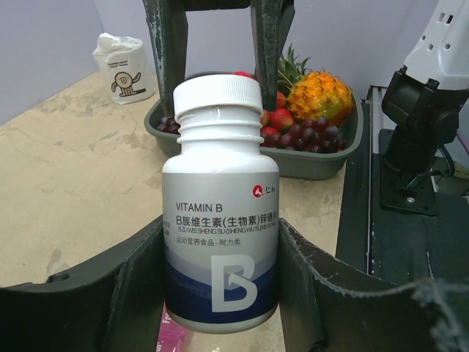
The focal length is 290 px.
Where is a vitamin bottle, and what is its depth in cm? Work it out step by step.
Position in the image: (220, 185)
Endpoints: (220, 75), (220, 333)
Span in pixels = 333 − 75 = 258 px
Actual span ≈ 9.5 cm
Distance = focal length × actual span / span in pixels = 290 × 9.5 / 258 = 10.7 cm
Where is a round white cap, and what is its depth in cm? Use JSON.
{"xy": [214, 89], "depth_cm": 10.6}
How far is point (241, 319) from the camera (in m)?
0.106
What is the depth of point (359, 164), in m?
0.482
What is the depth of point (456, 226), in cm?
35.9
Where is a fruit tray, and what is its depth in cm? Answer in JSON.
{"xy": [305, 165], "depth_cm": 41.3}
